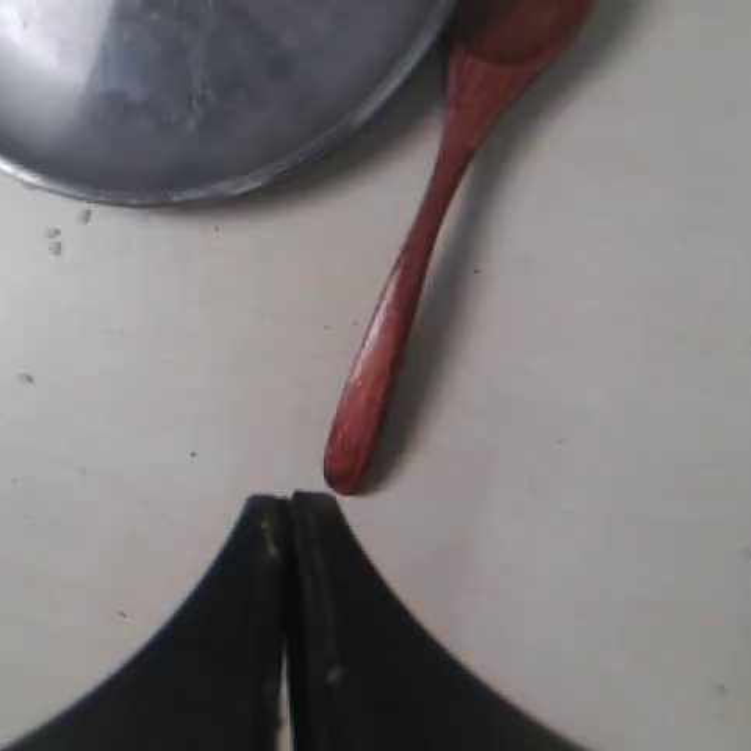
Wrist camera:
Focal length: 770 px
What's the planar correction from the current tool axis to the wooden spoon at 506,39? A rough figure will do. -> right by 6 cm, up by 8 cm
